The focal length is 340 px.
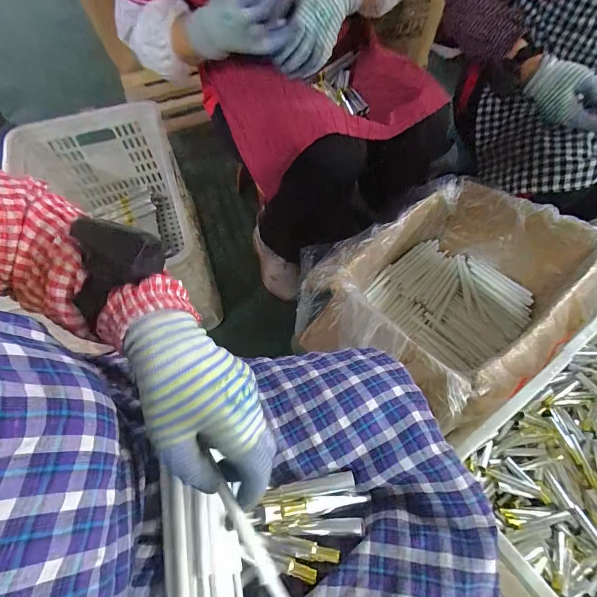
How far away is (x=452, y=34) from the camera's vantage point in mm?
1060

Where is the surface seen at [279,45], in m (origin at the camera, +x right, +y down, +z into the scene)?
(-0.030, -0.391, 0.534)

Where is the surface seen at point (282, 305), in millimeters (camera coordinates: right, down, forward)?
(-43, 21, 875)

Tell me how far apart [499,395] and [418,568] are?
32.0 cm

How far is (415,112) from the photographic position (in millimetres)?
561

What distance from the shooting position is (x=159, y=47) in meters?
0.574

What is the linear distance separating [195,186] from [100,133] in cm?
32.8

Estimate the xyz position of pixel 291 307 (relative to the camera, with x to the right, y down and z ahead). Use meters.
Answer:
(-0.020, 0.027, 0.866)

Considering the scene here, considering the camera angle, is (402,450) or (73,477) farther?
(402,450)

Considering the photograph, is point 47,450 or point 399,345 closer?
point 47,450

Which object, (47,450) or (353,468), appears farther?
(353,468)

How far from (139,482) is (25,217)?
0.779ft

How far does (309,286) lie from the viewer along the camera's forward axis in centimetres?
58.3

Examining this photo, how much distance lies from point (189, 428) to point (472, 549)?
9.19 inches

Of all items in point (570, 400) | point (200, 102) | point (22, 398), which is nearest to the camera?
point (22, 398)

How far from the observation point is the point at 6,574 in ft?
0.474

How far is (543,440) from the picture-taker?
2.029 feet

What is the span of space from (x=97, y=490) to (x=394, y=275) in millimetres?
707

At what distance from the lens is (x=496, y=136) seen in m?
0.703

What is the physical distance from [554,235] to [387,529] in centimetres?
60.7

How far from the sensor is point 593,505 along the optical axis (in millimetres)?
589

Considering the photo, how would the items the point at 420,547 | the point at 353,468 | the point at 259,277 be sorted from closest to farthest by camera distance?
the point at 420,547, the point at 353,468, the point at 259,277

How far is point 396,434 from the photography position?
309mm
